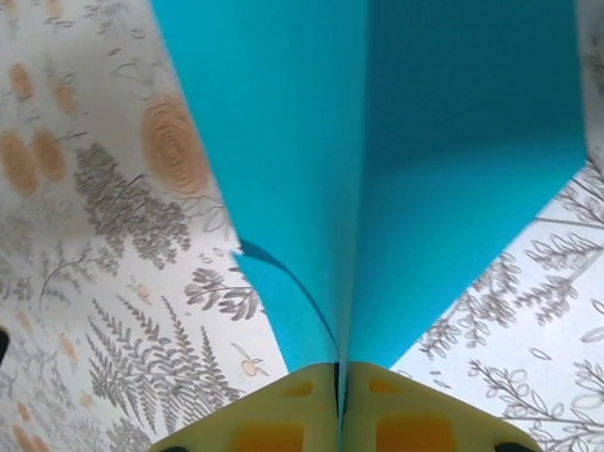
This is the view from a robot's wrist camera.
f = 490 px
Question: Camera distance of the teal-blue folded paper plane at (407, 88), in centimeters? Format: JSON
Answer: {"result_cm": 13.0}

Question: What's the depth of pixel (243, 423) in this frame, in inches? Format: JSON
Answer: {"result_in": 2.8}

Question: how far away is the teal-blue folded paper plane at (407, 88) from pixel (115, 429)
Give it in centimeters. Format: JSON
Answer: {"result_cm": 32.6}

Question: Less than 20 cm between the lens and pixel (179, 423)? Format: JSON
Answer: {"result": false}

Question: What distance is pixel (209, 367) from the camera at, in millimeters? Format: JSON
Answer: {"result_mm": 251}

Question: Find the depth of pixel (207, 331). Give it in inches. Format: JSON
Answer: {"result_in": 9.5}

